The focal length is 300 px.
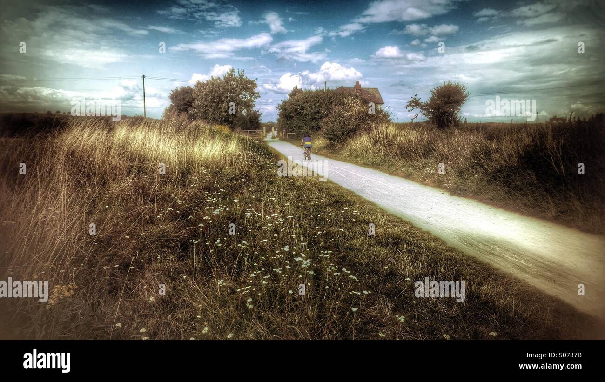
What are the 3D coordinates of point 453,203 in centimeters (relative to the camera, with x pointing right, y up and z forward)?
(383, -32, 760)

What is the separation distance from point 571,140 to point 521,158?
1.02 m

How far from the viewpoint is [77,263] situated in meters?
4.00

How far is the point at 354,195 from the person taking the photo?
8352 millimetres

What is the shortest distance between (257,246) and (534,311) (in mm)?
3613

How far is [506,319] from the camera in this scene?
3.07 metres

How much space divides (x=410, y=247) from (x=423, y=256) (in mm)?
339

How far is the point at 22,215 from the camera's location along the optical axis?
461 centimetres

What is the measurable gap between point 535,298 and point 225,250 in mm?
4082

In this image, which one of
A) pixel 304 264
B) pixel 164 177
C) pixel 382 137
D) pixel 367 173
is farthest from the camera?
pixel 382 137

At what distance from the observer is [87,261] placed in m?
4.04

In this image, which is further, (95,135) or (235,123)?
(235,123)

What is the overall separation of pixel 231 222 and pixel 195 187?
219cm

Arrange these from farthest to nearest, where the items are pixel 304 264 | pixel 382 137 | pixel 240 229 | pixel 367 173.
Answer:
pixel 382 137 → pixel 367 173 → pixel 240 229 → pixel 304 264

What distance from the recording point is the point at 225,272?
13.3 feet

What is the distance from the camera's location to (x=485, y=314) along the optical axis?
317 cm

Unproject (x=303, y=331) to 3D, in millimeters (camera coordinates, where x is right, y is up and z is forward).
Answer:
(7, -1361, 2912)

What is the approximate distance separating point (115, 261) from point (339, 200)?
504 cm

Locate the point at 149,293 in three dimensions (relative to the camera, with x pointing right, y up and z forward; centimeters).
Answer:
(-182, -122, 356)

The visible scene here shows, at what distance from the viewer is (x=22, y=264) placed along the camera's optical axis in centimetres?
379

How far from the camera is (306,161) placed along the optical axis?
16359 mm

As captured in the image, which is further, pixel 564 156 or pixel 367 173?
pixel 367 173

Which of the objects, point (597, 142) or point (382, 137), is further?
point (382, 137)
